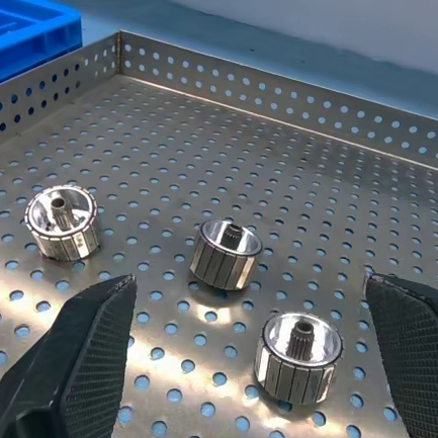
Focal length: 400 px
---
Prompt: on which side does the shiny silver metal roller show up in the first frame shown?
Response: Left.

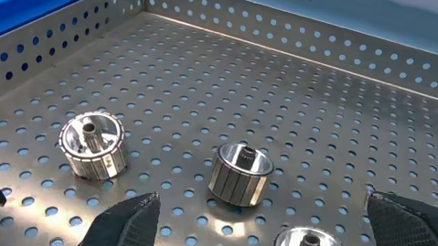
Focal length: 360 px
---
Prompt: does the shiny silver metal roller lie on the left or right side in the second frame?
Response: Left.

